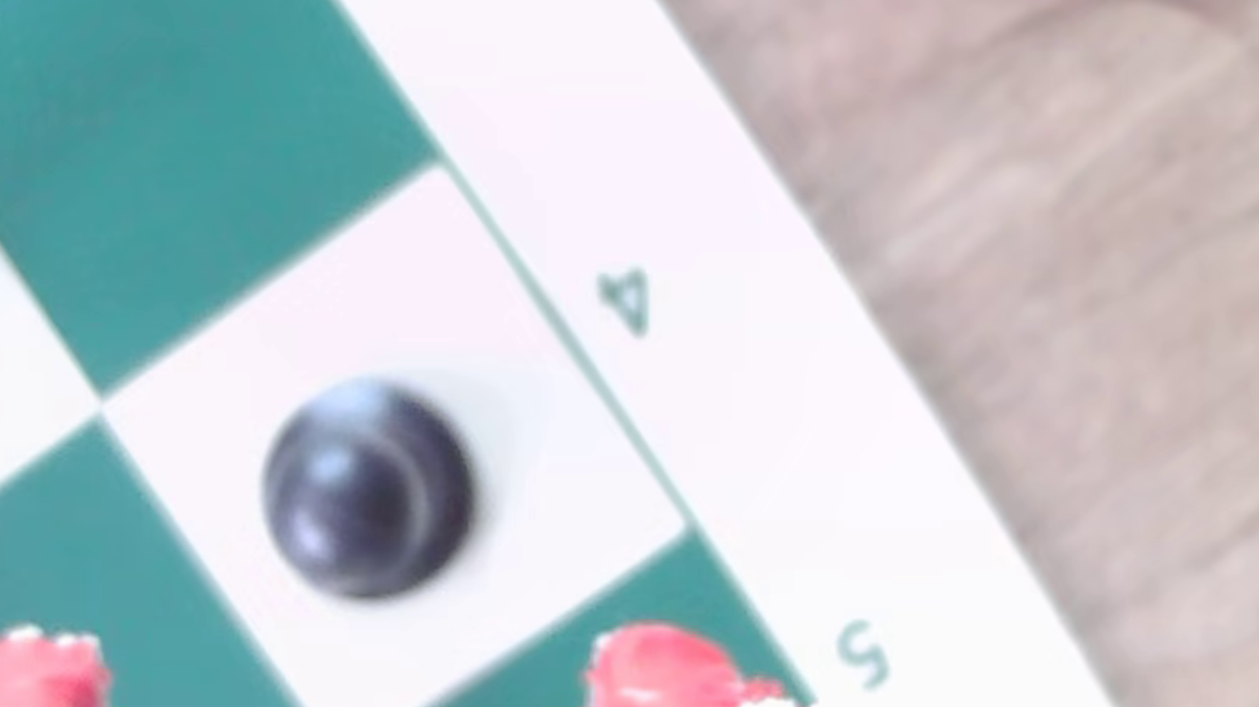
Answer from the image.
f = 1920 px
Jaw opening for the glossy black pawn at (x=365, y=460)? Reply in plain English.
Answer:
About 18 millimetres.
